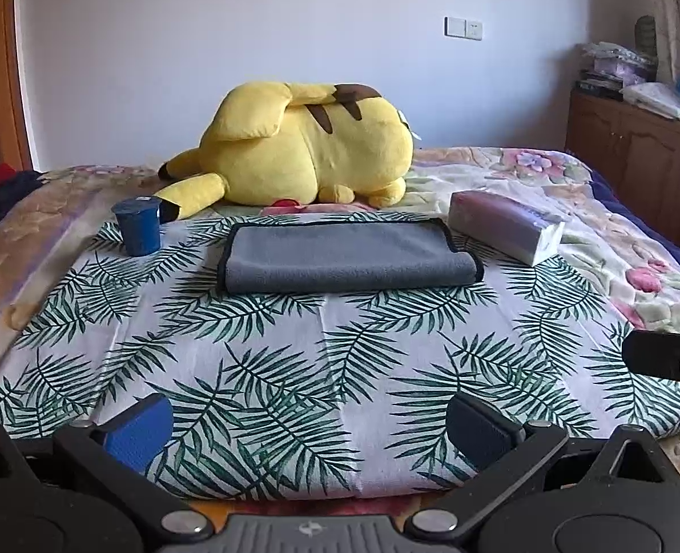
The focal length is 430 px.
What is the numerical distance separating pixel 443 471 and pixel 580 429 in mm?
130

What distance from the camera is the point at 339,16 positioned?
150.1 centimetres

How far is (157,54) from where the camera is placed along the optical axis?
147.7 cm

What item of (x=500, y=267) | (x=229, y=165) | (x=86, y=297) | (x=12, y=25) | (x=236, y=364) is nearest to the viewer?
(x=236, y=364)

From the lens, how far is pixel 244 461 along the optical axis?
0.858 ft

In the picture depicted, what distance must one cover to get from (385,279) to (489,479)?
0.39 metres

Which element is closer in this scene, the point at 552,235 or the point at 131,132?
the point at 552,235

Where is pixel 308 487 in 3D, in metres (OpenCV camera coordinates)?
(-0.019, 0.134, 0.247)

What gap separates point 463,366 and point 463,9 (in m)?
1.74

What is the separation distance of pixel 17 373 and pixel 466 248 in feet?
1.86

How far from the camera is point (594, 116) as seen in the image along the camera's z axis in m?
1.56

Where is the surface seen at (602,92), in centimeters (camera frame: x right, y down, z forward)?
(117.8, -82.9, 150.0)

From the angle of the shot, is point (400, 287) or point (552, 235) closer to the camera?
point (400, 287)

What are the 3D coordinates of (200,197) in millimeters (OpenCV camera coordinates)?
(-226, -131, 663)

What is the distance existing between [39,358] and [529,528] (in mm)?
427

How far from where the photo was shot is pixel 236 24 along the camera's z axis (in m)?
1.47

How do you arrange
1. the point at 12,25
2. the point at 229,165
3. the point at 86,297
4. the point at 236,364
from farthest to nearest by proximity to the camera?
1. the point at 12,25
2. the point at 229,165
3. the point at 86,297
4. the point at 236,364

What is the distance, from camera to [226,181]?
69.6cm

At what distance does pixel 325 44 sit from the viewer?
1.55m

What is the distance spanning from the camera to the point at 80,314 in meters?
0.40

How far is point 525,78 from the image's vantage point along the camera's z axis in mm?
1670

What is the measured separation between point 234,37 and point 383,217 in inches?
51.58

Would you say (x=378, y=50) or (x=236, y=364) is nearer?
(x=236, y=364)
